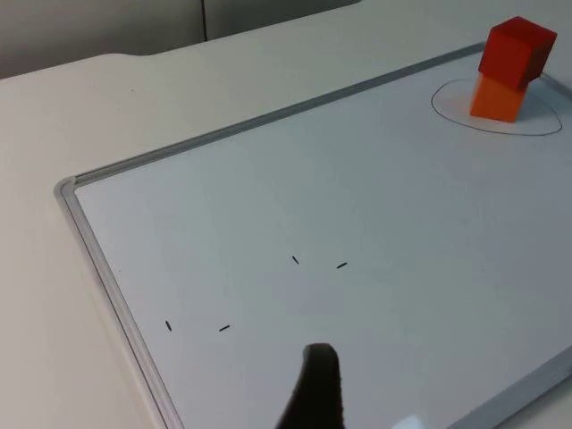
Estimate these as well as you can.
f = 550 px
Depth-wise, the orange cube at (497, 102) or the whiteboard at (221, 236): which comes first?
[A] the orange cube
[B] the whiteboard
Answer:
[B] the whiteboard
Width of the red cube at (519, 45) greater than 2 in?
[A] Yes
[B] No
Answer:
[A] Yes
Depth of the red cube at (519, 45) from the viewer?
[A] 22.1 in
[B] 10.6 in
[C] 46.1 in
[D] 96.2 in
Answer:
[A] 22.1 in
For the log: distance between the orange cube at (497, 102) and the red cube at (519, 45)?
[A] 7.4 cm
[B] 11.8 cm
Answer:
[A] 7.4 cm
